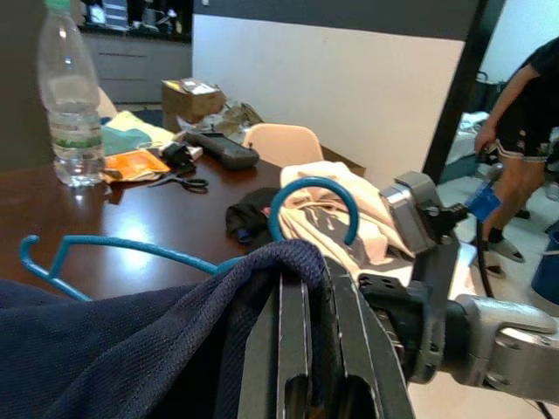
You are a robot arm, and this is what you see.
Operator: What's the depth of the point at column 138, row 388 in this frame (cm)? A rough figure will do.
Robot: Depth: 9 cm.
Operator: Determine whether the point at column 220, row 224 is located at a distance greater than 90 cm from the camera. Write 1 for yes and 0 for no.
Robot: 0
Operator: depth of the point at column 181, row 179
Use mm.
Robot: 639 mm, roughly.
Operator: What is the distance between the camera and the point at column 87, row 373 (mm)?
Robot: It's roughly 101 mm from the lens.
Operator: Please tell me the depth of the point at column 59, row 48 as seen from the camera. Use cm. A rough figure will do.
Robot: 46 cm, roughly.
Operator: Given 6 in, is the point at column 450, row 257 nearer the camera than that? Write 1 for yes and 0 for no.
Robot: 0
